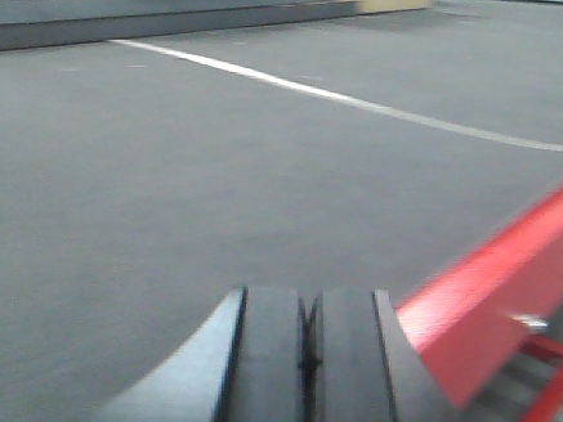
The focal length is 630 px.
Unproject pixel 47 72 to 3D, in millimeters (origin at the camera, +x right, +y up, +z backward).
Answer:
(-335, 199, -914)

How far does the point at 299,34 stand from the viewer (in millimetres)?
1333

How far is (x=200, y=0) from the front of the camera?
1.294 meters

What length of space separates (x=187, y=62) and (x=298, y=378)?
0.970 metres

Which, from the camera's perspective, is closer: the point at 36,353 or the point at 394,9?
the point at 36,353

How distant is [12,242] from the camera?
447mm

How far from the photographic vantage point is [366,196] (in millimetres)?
546

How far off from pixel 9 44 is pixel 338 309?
109.0cm

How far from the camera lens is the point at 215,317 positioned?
116 millimetres

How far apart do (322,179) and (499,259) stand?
21.4 centimetres

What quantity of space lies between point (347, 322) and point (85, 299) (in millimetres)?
301

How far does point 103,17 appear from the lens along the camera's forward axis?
46.01 inches

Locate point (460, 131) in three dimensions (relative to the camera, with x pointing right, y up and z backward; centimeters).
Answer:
(20.7, 9.2, -72.7)

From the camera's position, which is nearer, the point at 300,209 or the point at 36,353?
the point at 36,353

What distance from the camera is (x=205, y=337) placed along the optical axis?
10.7 centimetres

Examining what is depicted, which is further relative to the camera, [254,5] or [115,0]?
[254,5]

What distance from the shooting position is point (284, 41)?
48.85 inches
